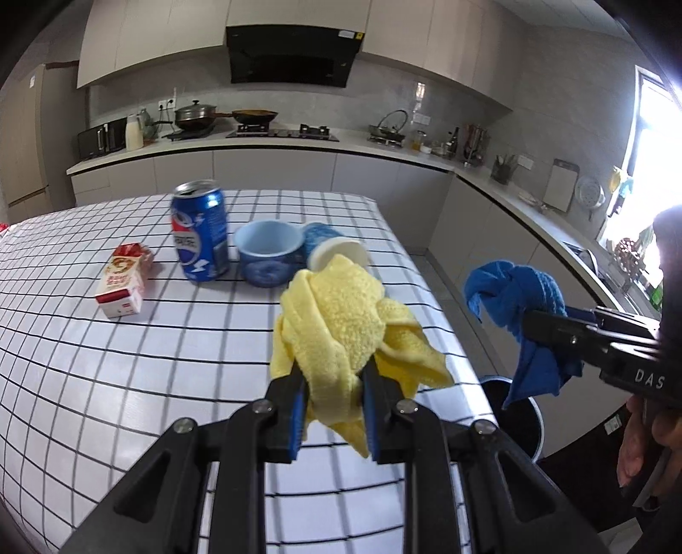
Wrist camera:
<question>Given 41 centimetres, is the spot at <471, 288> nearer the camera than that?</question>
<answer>Yes.</answer>
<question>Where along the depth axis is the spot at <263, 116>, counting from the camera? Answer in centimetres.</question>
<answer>141.2 centimetres.</answer>
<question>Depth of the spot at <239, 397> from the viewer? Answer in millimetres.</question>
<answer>194 millimetres.</answer>
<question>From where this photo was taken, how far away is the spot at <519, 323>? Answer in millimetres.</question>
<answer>135 millimetres.</answer>
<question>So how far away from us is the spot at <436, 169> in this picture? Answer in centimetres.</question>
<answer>160.0 centimetres.</answer>
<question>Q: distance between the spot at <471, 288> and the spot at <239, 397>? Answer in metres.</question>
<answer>0.199 metres.</answer>
